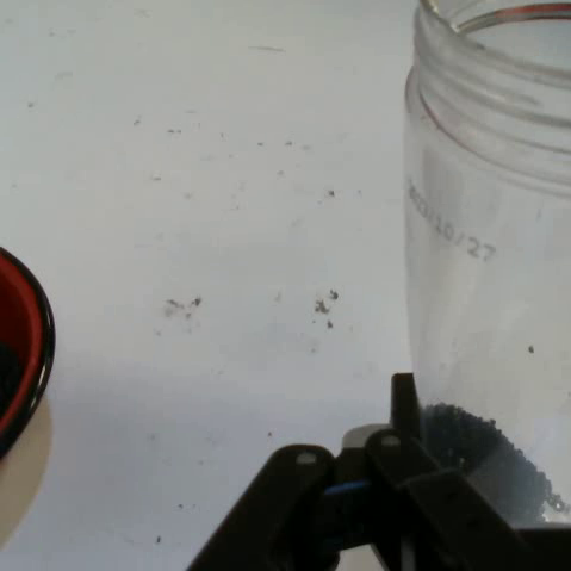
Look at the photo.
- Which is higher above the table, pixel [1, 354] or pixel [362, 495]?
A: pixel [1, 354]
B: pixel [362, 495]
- B
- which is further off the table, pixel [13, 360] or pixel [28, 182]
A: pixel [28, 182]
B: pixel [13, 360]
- B
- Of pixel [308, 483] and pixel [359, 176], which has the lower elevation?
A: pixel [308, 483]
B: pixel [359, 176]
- B
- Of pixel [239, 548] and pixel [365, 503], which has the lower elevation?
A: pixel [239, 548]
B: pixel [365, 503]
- B
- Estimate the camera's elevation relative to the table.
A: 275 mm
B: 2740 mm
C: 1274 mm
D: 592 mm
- A
